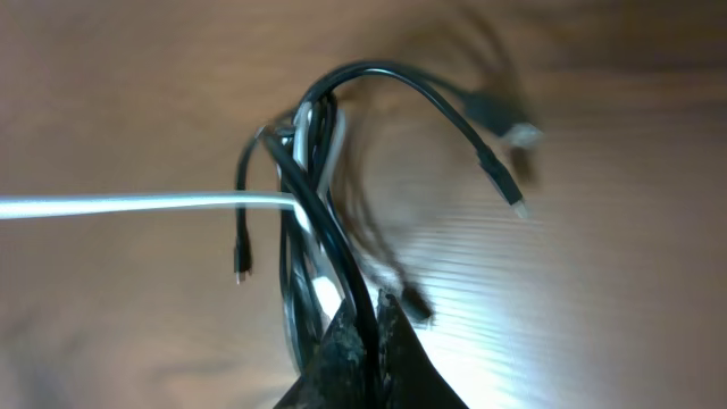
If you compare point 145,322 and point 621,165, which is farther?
point 145,322

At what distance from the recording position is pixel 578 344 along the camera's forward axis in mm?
188

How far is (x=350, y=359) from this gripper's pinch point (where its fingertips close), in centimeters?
2.9

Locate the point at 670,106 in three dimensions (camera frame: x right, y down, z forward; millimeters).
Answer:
(141, -44, 166)

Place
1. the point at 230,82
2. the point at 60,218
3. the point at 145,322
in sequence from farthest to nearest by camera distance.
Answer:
the point at 60,218, the point at 145,322, the point at 230,82

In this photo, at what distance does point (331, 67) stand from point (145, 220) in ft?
0.642

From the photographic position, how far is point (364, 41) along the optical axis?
215 mm

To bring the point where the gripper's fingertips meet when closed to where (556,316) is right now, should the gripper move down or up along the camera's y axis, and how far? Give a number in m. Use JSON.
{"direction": "down", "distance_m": 0.025}

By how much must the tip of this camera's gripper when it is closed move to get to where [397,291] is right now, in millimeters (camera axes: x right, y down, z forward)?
(22, 18, 127)

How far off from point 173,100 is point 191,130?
0.091 feet

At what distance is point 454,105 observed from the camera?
20.0 cm

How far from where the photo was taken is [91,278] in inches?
12.87

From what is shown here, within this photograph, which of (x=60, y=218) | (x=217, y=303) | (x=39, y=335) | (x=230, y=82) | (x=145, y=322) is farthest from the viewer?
(x=39, y=335)

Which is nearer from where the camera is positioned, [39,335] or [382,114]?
[382,114]

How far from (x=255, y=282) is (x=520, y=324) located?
6.80 inches

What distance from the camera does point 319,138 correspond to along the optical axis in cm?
21.3

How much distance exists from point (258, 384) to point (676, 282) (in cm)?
26.1

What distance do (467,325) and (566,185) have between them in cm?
9.2

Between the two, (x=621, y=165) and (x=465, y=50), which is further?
(x=465, y=50)

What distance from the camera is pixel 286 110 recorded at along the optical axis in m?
0.238

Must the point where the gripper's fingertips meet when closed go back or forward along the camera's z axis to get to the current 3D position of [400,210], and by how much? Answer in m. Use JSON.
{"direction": "forward", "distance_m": 0.122}

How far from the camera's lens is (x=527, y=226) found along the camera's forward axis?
192mm

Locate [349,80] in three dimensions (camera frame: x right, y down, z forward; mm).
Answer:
(-6, -73, 219)

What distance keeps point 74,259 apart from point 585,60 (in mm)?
419

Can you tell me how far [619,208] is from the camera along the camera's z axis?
0.176m

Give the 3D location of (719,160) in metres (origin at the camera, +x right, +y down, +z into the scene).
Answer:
(0.158, -0.019, 0.161)

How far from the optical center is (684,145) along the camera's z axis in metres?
0.165
